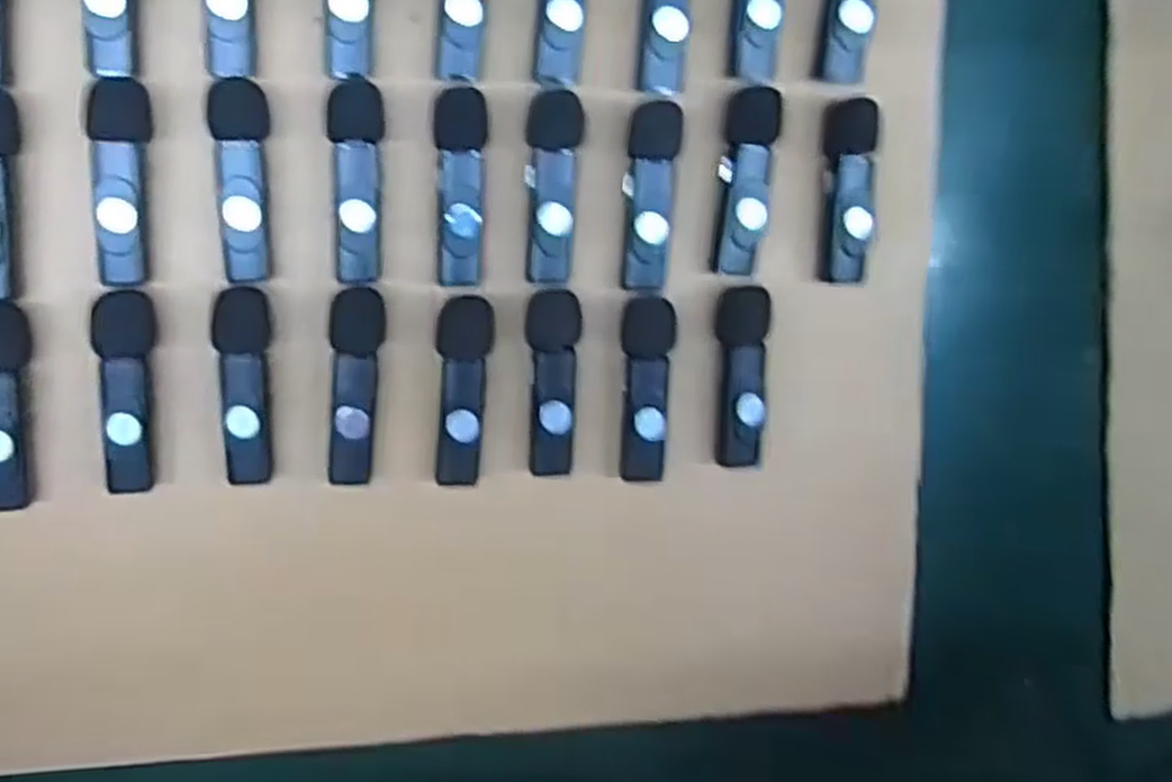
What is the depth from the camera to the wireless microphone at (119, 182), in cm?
28.2
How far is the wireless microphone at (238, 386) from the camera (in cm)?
29.3
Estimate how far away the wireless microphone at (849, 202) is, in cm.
31.7
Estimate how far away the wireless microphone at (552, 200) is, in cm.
30.3
